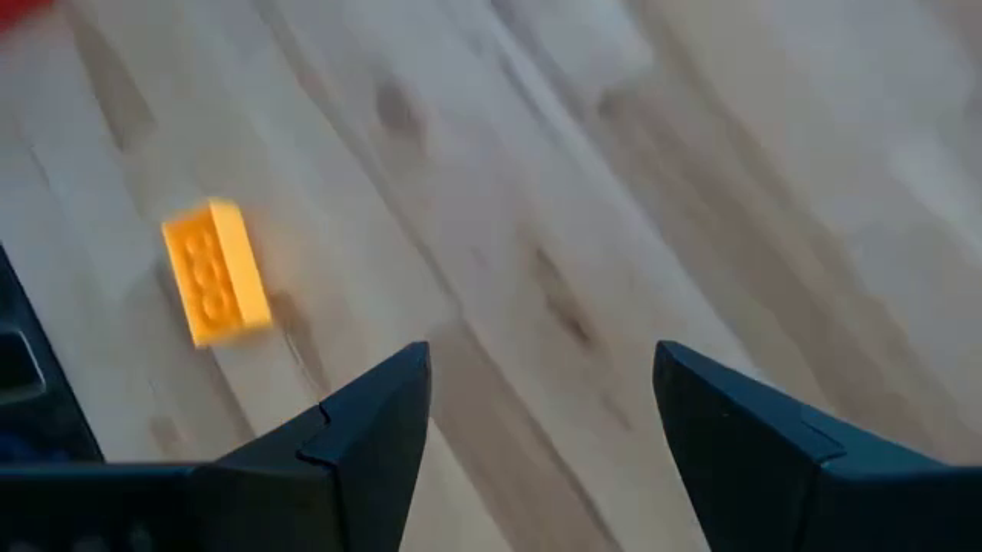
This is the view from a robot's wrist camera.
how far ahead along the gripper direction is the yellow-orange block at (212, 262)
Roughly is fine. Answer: 13 centimetres
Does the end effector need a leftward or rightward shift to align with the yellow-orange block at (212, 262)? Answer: Left
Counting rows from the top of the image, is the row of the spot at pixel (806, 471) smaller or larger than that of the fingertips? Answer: Larger
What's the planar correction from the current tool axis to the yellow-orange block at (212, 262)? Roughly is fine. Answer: Left by 15 centimetres, down by 2 centimetres
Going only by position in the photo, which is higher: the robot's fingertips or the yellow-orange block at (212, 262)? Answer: The yellow-orange block at (212, 262)
